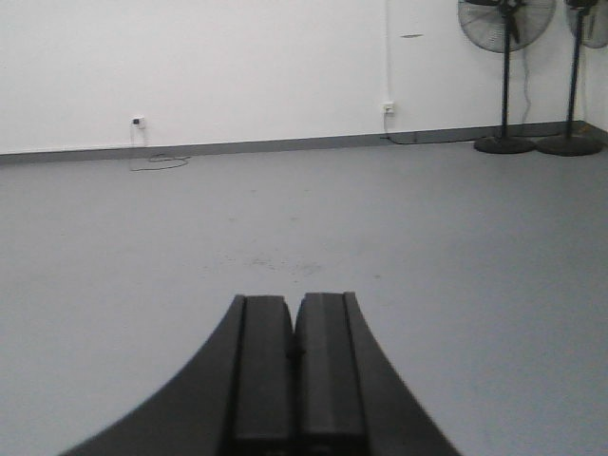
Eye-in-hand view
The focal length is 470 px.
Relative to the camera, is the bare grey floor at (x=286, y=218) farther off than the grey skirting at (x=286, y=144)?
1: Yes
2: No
2: No
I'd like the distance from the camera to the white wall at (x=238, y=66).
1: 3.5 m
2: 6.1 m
1: 3.5 m
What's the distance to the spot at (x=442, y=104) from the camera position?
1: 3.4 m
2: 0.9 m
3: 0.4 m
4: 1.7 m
1: 3.4 m
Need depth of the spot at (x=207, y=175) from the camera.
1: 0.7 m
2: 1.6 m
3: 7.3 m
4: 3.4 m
4: 3.4 m
